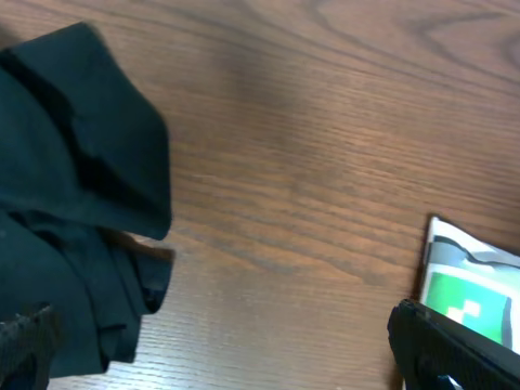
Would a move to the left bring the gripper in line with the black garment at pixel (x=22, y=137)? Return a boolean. true
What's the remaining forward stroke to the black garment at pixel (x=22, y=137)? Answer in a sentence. The forward distance from the fingertips along the approach axis to the black garment at pixel (x=22, y=137) is 151 mm.
